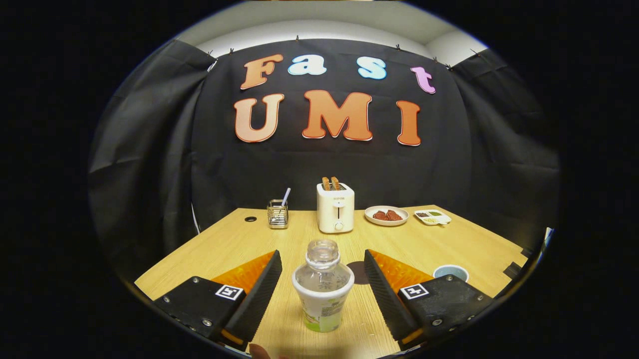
the small divided dish seen at (432, 217) depth estimate = 22.9 inches
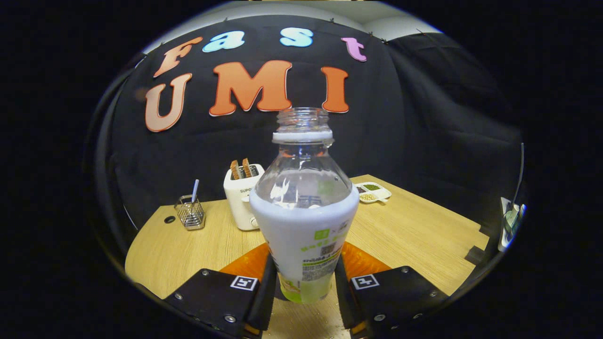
the spot at pixel (330, 222) depth estimate = 2.6 inches
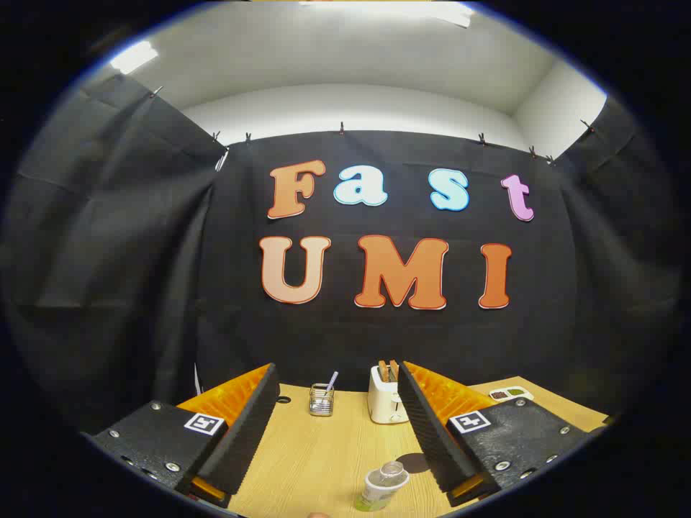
the spot at pixel (376, 235) depth estimate = 34.9 inches
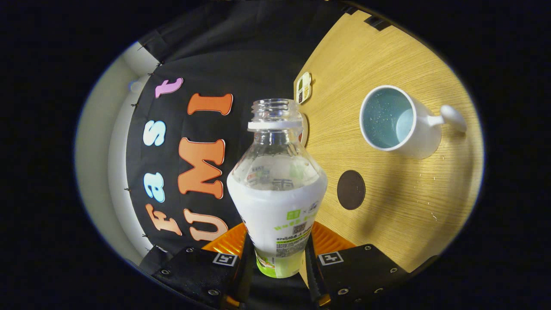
the dark round coaster seen at (351, 189) depth estimate = 10.8 inches
